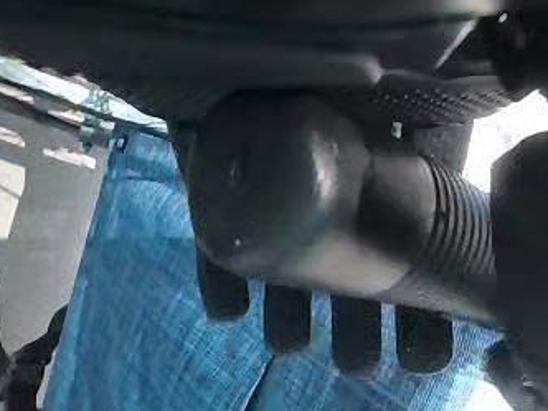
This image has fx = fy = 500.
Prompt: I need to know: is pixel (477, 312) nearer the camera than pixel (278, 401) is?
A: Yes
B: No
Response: A

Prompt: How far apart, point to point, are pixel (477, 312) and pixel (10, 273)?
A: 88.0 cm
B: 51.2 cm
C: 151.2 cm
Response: A

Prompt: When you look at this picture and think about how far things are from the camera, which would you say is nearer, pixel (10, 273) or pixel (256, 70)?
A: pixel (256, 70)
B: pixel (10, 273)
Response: A

